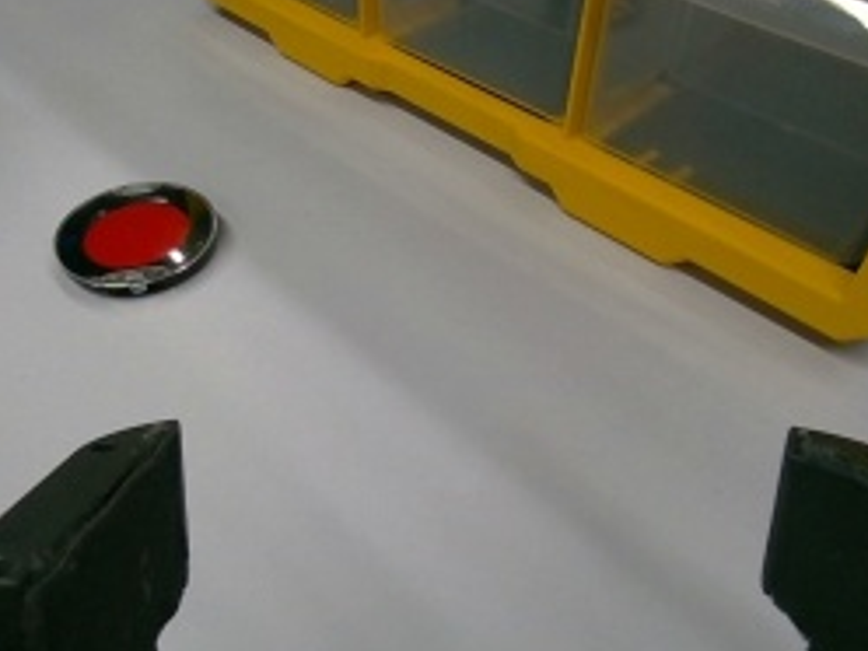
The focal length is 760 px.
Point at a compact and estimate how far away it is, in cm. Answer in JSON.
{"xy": [138, 239], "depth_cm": 29.5}
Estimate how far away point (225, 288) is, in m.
0.287
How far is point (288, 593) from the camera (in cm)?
20.9
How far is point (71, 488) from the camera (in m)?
0.079
